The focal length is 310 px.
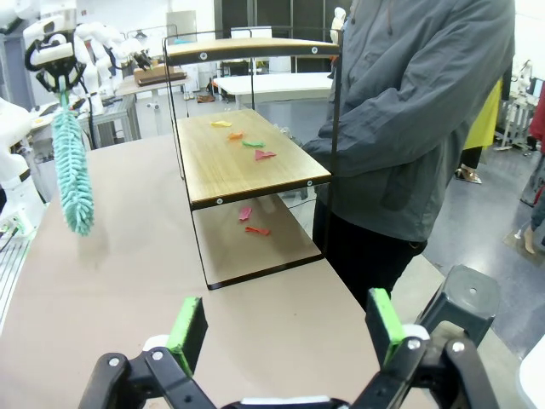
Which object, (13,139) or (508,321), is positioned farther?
(508,321)

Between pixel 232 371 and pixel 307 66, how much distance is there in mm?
6962

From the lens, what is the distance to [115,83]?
2.602 meters

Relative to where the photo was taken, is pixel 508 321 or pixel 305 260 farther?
pixel 508 321

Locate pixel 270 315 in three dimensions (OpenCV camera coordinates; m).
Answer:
(-0.003, 0.150, 0.426)

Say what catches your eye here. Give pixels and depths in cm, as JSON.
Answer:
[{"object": "shelf", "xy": [255, 158], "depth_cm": 48.6}]

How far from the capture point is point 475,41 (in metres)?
0.320

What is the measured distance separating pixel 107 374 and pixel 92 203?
0.493 metres

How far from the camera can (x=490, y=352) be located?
106.6cm

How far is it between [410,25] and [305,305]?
0.491 m

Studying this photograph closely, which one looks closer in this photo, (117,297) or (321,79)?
(117,297)

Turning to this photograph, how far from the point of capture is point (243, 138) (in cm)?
56.4

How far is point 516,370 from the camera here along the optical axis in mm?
950

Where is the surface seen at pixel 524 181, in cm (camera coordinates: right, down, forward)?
(264.0, -31.0, 243.8)

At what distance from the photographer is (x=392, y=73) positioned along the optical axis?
1.508 ft

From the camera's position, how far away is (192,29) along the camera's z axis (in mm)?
5350

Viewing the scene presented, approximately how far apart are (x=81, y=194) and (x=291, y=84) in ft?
5.577

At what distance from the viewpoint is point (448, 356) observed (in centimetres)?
8.2
